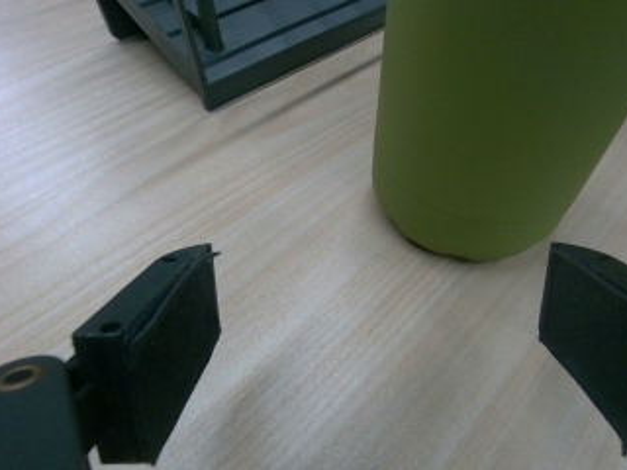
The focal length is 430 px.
depth of the spot at <610, 230>	15 cm
straight-line distance the spot at <236, 202> to the spot at <157, 220>	3 cm
far object the spot at <157, 220> vs the spot at <151, 400>	the spot at <157, 220>
3D distance between the spot at <618, 40> and the spot at <610, 230>	10 cm
the spot at <341, 161> / the spot at <330, 22> distance	9 cm
lens-to-spot at <330, 22> distance	23 cm
camera depth of the spot at <236, 202>	17 cm
